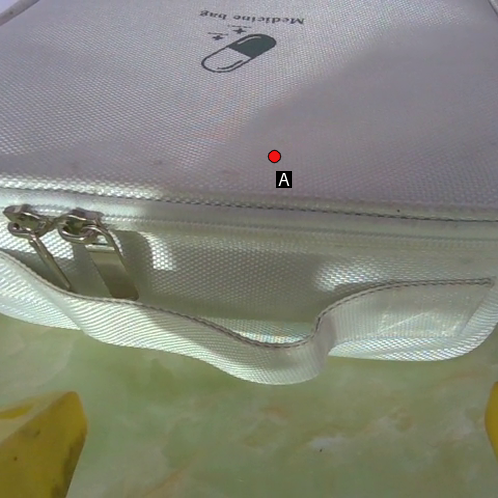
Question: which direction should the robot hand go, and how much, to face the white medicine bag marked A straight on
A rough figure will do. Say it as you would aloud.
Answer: Left by two millimetres / up by forty-seven millimetres

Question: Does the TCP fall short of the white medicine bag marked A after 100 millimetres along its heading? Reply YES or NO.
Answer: NO

